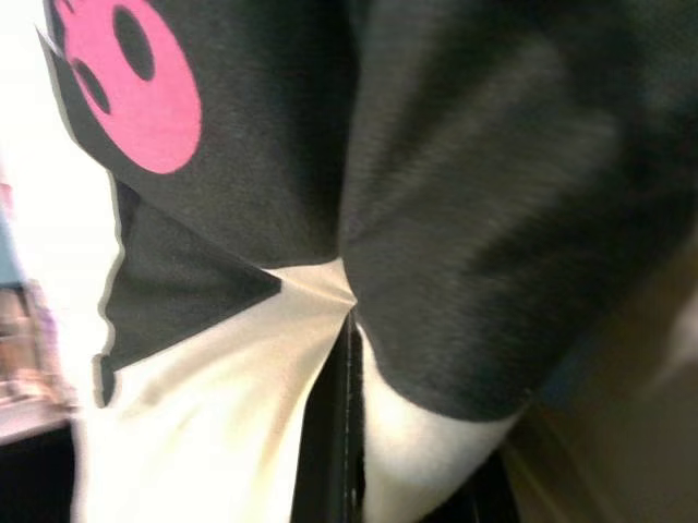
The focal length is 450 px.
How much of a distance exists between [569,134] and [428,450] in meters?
0.05

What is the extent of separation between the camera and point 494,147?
0.07m

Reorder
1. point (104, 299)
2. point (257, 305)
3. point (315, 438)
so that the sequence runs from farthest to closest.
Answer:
point (104, 299)
point (257, 305)
point (315, 438)

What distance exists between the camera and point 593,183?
0.07 metres

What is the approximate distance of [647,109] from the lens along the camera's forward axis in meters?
0.06

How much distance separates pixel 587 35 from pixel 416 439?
62mm

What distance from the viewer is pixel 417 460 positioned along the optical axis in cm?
6.3

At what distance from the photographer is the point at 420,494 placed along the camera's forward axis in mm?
63

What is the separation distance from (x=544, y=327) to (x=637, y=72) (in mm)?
40

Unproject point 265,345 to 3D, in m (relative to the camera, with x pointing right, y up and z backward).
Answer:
(-0.022, -0.021, -0.113)

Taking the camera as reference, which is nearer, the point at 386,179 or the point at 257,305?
the point at 386,179

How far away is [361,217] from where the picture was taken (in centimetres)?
7.0

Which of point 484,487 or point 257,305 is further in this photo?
point 257,305

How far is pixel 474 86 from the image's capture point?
2.75 inches

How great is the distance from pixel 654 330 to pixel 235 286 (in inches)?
3.61

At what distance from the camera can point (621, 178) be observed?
66 millimetres

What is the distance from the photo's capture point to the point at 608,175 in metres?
0.07

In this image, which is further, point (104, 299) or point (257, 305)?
point (104, 299)

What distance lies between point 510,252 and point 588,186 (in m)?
0.01

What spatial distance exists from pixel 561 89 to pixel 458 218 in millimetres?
24

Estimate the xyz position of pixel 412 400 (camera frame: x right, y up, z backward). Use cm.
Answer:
(0.9, -2.0, -6.4)

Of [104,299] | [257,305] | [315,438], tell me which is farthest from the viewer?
[104,299]

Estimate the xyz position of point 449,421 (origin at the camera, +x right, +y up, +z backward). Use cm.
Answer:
(1.4, -2.3, -6.4)
